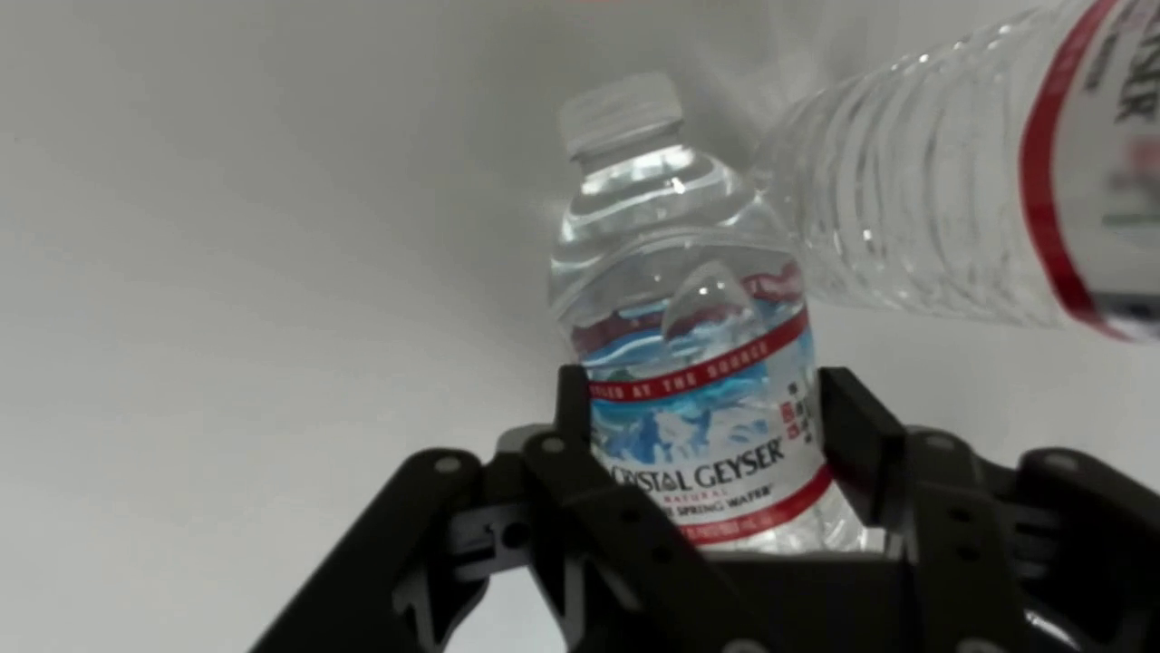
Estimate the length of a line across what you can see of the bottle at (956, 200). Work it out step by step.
Actual size ≈ 5.6 cm
Endpoints: (956, 42), (956, 317)
Size in the image = 317 - 42 = 275 px
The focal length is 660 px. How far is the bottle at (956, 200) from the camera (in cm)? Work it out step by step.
Depth = focal length · actual size / size in the image = 660 · 5.6 / 275 = 13.4 cm
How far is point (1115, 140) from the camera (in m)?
0.092
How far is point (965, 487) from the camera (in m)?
0.105
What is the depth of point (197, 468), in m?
0.173
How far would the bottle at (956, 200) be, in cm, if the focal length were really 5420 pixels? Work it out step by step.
Depth = focal length · actual size / size in the image = 5420 · 5.6 / 275 = 110.4 cm
